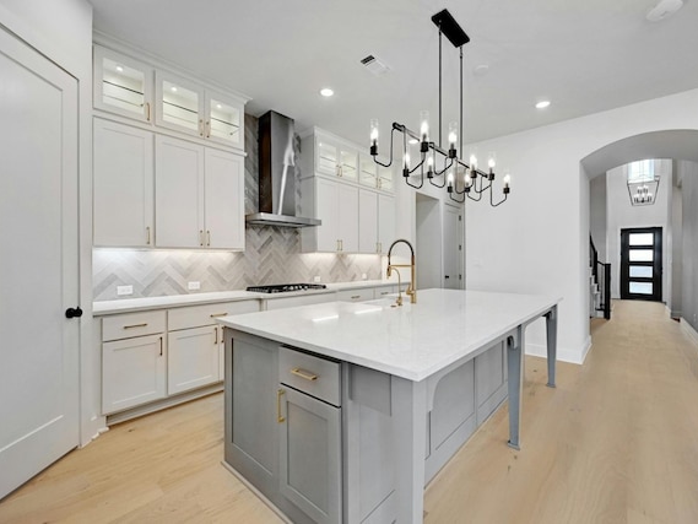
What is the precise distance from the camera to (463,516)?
5.01 ft

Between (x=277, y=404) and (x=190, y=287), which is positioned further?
(x=190, y=287)

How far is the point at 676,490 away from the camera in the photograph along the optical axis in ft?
5.54

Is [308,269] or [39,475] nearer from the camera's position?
[39,475]

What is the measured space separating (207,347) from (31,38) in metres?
2.27

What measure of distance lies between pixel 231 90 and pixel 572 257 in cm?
416

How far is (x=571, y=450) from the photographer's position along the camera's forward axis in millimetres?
2029

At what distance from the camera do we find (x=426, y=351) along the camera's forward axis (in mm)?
1202

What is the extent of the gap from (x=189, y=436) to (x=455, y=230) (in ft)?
19.6

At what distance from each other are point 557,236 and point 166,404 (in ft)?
14.6

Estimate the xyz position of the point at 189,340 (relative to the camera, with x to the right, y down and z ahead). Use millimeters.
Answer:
(-1319, 649, 2739)

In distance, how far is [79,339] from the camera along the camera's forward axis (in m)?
2.09

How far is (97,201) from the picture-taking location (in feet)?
8.05

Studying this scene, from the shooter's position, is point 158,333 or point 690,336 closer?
point 158,333

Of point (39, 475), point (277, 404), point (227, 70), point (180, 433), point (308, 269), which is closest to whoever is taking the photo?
point (277, 404)

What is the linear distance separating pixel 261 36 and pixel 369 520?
120 inches

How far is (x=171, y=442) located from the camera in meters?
2.18

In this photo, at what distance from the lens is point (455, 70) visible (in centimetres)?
285

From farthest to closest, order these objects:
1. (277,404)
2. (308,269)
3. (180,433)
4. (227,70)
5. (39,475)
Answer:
1. (308,269)
2. (227,70)
3. (180,433)
4. (39,475)
5. (277,404)

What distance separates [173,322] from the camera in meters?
2.64

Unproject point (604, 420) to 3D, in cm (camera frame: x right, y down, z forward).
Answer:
(189, 117, 243)

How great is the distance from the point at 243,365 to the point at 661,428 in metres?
2.88

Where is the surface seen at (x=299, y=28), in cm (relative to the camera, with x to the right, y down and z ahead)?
(-35, -168, 237)
